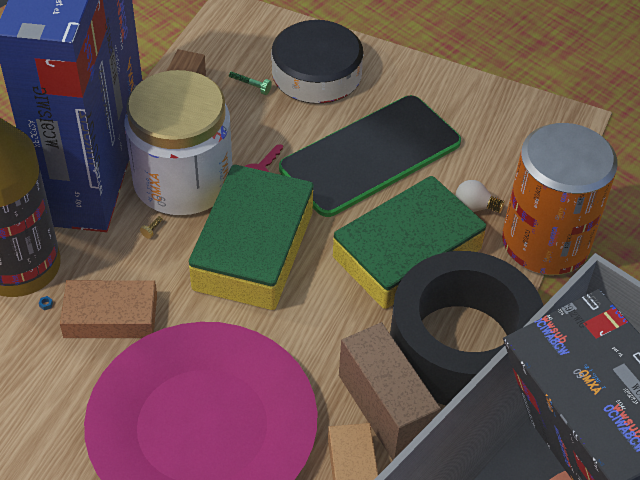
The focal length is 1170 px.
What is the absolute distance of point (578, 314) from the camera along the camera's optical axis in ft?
2.243

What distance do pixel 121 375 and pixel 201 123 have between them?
8.20 inches

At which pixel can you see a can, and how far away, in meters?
(317, 61), 1.066 meters

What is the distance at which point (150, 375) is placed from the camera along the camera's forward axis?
2.892ft

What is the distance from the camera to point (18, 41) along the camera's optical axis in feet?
2.692

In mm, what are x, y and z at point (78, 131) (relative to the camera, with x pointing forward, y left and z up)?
(885, 183, 82)

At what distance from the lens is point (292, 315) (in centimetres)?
93.0

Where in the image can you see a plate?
(201, 408)

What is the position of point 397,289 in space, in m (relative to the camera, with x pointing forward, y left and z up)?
(0.889, -0.059, -0.038)

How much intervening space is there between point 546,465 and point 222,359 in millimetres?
254

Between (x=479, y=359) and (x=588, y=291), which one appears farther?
(x=479, y=359)

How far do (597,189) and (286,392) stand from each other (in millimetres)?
279

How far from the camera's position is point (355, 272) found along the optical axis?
94.4 centimetres

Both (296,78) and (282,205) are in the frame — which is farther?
(296,78)

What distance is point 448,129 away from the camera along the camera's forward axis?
3.456ft

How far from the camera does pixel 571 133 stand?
91.1 cm

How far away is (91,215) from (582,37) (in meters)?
0.518

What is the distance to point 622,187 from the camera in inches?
40.49

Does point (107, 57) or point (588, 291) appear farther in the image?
point (107, 57)
